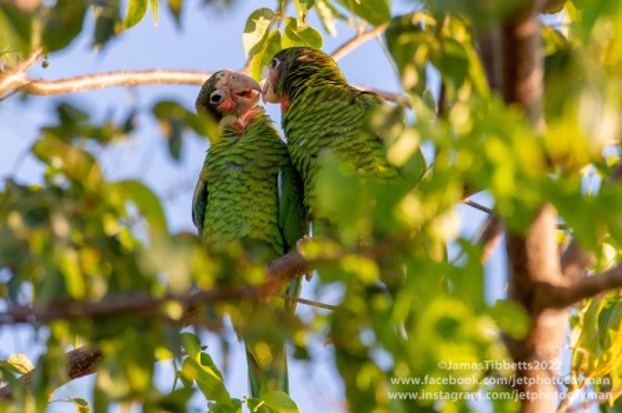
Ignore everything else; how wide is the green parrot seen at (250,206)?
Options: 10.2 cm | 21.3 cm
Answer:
10.2 cm
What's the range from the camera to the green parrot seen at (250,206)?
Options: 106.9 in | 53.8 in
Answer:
53.8 in
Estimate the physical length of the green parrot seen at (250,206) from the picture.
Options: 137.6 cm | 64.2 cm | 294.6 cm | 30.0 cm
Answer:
30.0 cm
